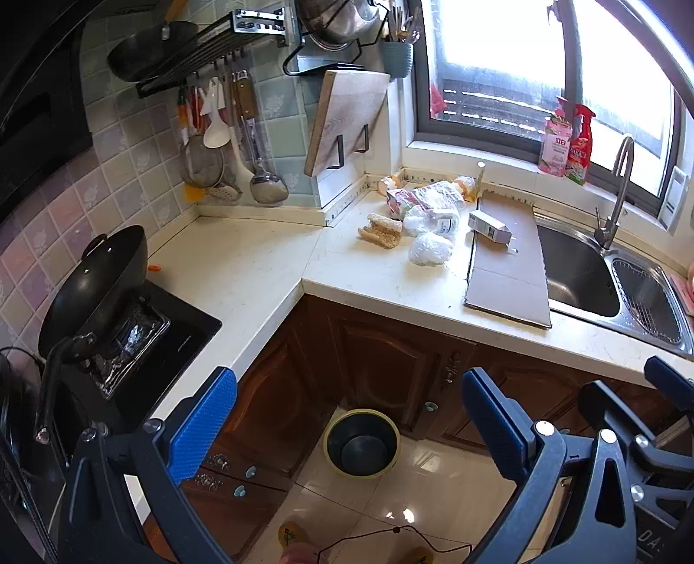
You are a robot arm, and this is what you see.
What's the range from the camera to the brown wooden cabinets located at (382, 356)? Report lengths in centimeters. Approx. 58.3 cm.
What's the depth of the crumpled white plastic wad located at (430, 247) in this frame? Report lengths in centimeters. Approx. 47.1 cm.
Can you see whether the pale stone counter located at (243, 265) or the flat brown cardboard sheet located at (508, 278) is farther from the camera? The pale stone counter.
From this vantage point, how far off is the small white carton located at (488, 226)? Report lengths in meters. Approx. 0.516 m.
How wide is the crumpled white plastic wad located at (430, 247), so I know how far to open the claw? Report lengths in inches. Approx. 3.1 in.
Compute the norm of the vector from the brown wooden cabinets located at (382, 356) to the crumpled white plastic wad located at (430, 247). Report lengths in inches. Approx. 10.2 in.
